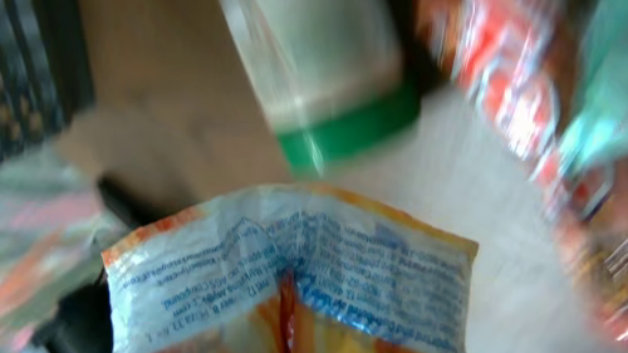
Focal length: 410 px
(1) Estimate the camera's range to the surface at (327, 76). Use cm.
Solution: about 15.3 cm
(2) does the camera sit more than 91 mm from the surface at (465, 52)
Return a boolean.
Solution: true
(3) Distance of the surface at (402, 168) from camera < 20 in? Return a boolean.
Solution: true
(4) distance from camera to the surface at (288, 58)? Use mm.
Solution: about 152 mm
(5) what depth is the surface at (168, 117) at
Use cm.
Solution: about 37.2 cm
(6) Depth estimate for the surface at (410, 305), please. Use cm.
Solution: about 7.2 cm
